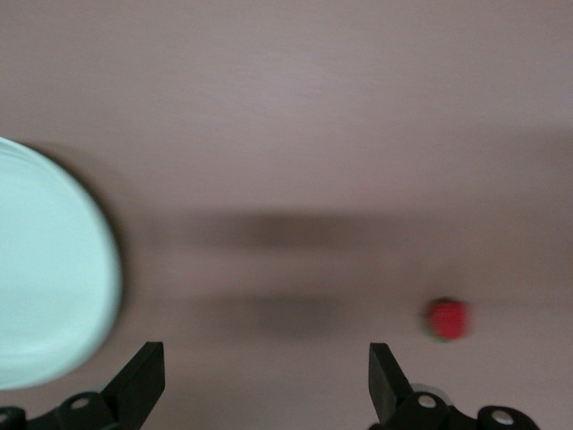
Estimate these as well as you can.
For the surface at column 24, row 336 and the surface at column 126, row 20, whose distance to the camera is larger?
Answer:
surface at column 24, row 336
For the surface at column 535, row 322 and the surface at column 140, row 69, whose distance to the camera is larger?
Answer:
surface at column 535, row 322
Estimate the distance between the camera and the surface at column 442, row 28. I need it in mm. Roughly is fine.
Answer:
253
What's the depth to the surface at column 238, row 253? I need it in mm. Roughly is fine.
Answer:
282
